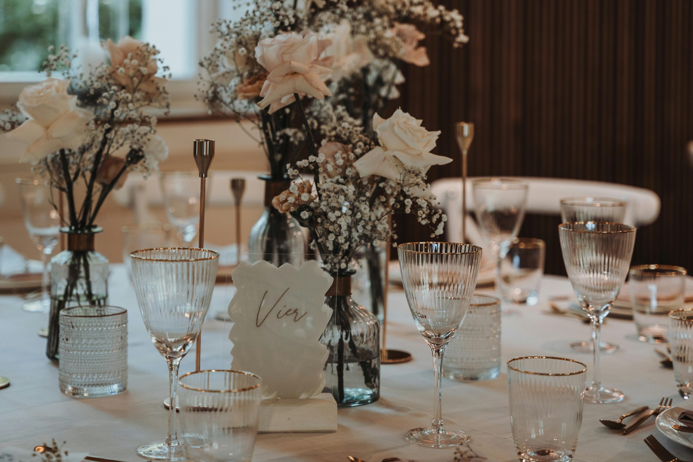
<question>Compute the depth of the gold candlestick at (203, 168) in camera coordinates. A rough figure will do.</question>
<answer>1.19 m</answer>
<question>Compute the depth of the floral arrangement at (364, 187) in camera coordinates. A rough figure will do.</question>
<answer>1.27 m</answer>
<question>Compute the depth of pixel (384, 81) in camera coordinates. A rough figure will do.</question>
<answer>1.72 m</answer>
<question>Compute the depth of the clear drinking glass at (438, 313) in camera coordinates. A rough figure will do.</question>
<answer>1.14 m</answer>
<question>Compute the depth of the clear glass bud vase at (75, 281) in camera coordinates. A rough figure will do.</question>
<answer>1.41 m</answer>
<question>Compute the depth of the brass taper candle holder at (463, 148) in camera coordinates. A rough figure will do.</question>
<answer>1.47 m</answer>
